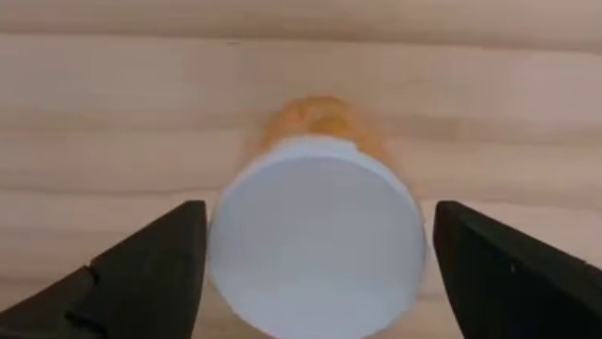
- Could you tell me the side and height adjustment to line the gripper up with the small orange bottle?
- left 0.2 centimetres, down 0.2 centimetres
